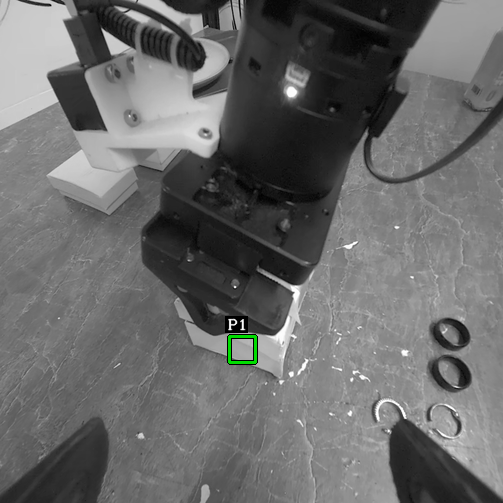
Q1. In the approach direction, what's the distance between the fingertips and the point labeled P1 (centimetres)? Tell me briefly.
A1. 9.3 cm forward.

